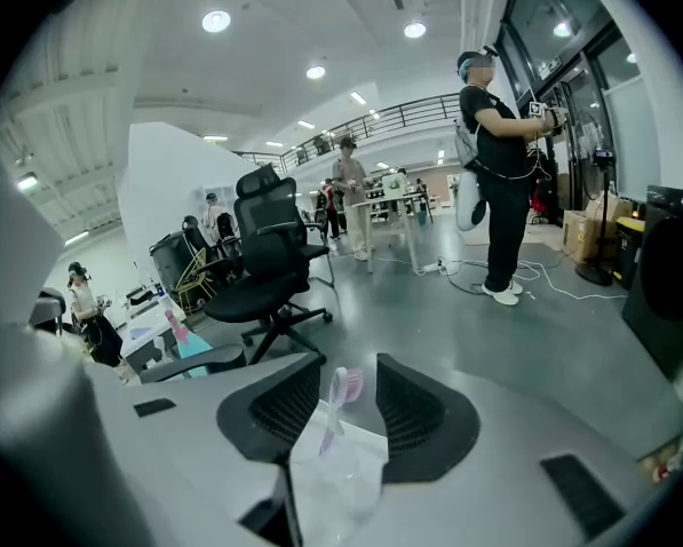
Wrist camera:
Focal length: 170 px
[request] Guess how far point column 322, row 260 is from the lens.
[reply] 273.9 centimetres
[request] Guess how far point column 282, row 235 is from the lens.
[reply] 73.1 centimetres
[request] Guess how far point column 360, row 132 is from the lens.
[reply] 494.3 centimetres
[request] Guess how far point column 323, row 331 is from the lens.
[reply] 115.9 centimetres
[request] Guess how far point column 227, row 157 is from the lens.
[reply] 311.6 centimetres
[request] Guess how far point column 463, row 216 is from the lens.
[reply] 97.3 centimetres
